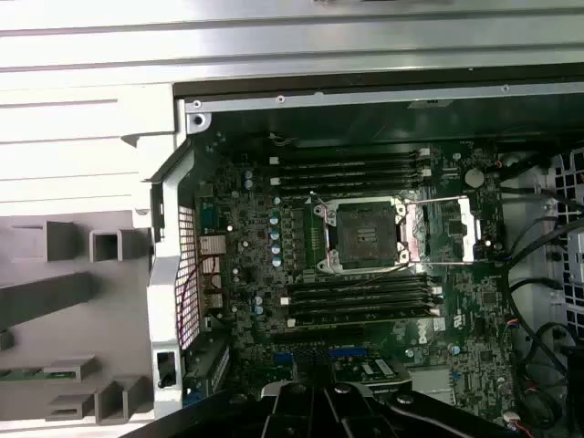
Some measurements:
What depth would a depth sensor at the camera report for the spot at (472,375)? 363 millimetres
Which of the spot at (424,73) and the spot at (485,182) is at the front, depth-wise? The spot at (424,73)
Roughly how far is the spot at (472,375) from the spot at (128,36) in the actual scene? 506 millimetres
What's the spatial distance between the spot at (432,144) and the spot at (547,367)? 254 millimetres
